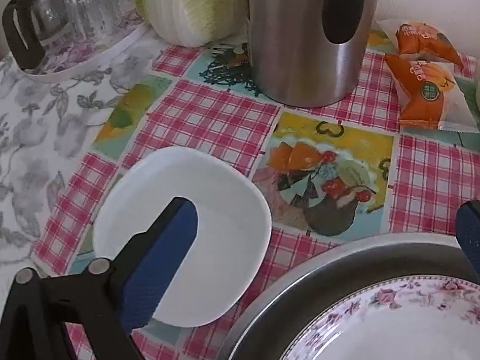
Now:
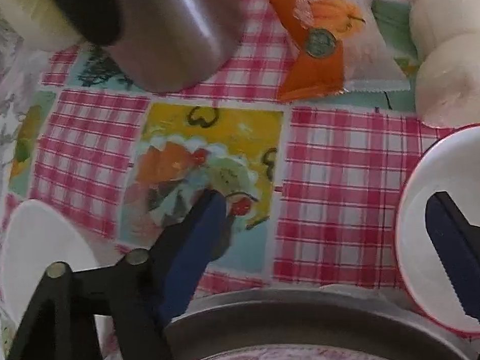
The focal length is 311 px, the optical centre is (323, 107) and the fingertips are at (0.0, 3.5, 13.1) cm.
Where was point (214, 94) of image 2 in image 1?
[338, 115]
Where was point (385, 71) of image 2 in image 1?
[465, 118]
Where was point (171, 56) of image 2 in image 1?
[308, 80]
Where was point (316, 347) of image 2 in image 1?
[444, 277]
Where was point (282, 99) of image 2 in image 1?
[392, 127]
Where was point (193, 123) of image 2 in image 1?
[321, 133]
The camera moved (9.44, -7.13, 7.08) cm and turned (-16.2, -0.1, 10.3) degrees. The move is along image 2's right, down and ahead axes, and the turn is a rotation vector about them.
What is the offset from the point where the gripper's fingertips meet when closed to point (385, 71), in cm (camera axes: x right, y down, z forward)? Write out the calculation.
Same point in image 1: (465, 118)
Lens distortion: too large to triangulate
Depth ~ 21.2 cm
Right of the camera = (x - centre x) * depth / focal length = (385 - 323) * 21.2 / 311 = 4.2 cm
Down from the camera = (y - centre y) * depth / focal length = (71 - 107) * 21.2 / 311 = -2.5 cm
From the fingertips = (right, down, depth) - fingertips = (4.2, -2.5, 21.2) - (0.0, 3.5, 13.1) = (4.2, -6.0, 8.1) cm
Between the fingers? no
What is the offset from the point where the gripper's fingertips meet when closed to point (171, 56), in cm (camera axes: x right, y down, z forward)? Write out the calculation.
Same point in image 1: (308, 80)
Lens distortion: too large to triangulate
Depth ~ 20.0 cm
Right of the camera ~ -10.8 cm
Down from the camera ~ -3.6 cm
From the fingertips = (right, down, depth) - fingertips = (-10.8, -3.6, 20.0) - (0.0, 3.5, 13.1) = (-10.8, -7.1, 6.9) cm
Between the fingers? no
